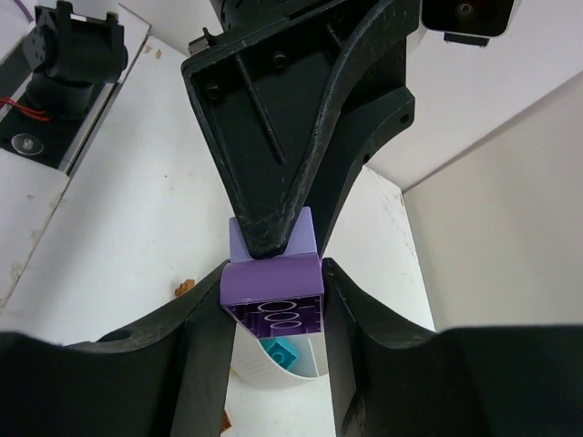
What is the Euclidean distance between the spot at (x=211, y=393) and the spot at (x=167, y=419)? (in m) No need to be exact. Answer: approx 0.03 m
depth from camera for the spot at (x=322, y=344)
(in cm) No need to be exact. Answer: 46 cm.
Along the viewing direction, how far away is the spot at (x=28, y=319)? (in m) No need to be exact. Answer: 0.34 m.
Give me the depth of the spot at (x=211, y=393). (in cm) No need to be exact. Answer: I'd say 10 cm.
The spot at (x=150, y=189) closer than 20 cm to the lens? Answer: no
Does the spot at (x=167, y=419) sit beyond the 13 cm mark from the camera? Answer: no
